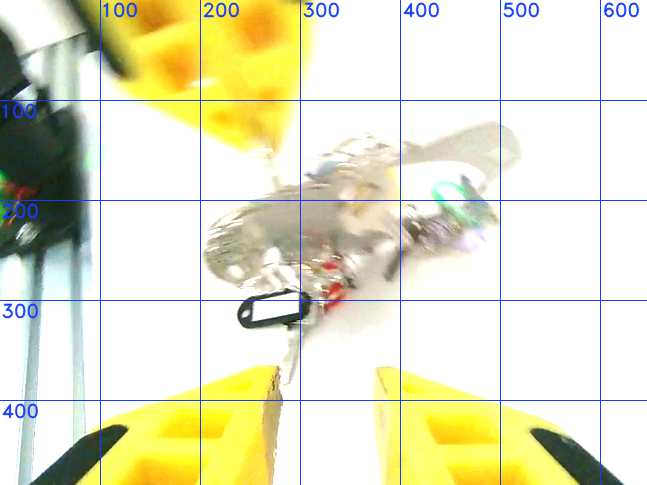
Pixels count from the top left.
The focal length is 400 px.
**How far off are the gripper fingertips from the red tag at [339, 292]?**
0.152 metres

